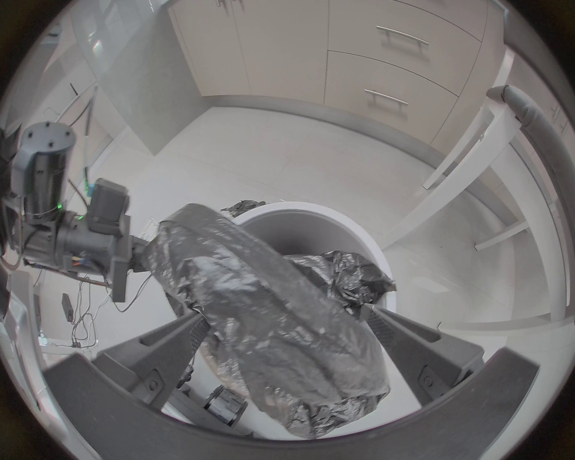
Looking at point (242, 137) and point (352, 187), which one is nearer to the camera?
point (352, 187)

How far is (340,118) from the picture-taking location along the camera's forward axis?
0.582 metres

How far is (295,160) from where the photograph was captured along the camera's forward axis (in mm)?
551

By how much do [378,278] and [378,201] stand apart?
0.404 metres

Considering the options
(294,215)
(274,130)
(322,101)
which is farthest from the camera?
(274,130)

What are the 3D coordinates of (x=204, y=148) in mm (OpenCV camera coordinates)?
(-395, -396, 636)

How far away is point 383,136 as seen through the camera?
0.546 m

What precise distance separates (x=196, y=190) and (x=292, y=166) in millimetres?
378

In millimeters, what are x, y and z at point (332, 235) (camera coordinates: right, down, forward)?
(62, 6, 205)

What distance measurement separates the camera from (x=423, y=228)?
41.3 cm

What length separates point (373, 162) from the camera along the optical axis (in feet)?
1.721

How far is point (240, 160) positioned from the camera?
575 mm

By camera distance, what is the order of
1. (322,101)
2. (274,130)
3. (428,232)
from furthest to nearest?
(274,130), (322,101), (428,232)

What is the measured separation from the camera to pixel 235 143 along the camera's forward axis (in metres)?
0.622

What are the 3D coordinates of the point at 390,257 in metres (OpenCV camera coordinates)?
(0.300, 0.076, 0.394)

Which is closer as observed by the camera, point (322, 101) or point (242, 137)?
point (322, 101)

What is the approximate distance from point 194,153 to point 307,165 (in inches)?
21.63

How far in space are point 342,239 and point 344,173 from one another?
1.316ft

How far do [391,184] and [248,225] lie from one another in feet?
1.761

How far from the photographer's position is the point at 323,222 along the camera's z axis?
19.5cm

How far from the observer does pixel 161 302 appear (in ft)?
1.273

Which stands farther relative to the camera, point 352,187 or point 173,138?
point 173,138

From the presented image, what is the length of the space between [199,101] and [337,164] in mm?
964
